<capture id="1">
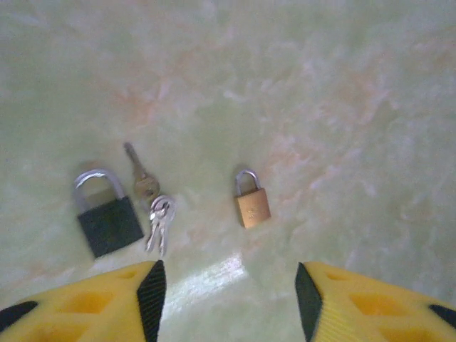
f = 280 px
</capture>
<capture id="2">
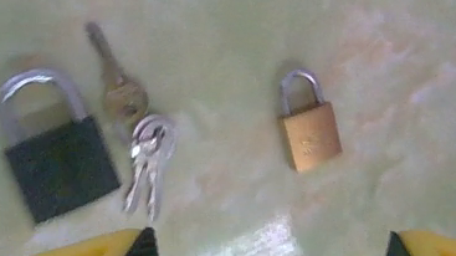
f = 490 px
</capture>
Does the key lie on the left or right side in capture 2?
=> Left
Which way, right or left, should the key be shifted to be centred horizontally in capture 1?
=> Right
